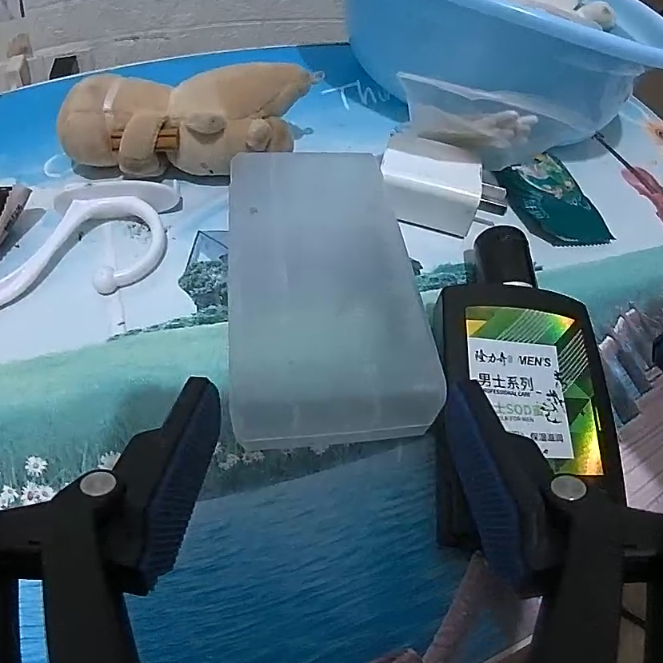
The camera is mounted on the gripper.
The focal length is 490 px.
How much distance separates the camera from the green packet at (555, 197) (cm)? Looks like 23.4 cm.
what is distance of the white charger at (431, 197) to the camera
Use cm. 20.2 cm from the camera.
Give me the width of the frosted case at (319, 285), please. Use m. My estimate is 0.058 m.
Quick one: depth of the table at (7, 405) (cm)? Somewhere near 13.7 cm.
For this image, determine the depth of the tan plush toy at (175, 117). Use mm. It's roughly 192 mm from the lens.
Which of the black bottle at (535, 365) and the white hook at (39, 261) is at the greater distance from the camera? The white hook is more distant.
